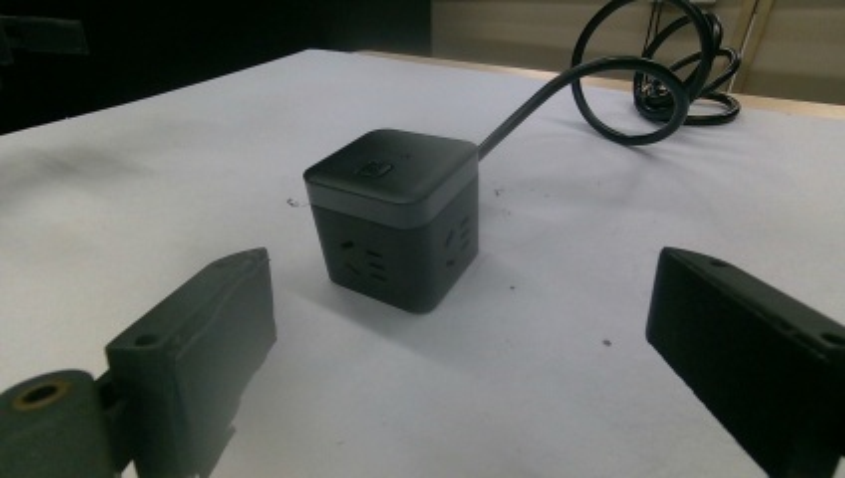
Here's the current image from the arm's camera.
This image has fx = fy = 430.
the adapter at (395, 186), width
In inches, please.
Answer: 2.9
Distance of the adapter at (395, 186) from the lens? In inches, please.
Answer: 6.5
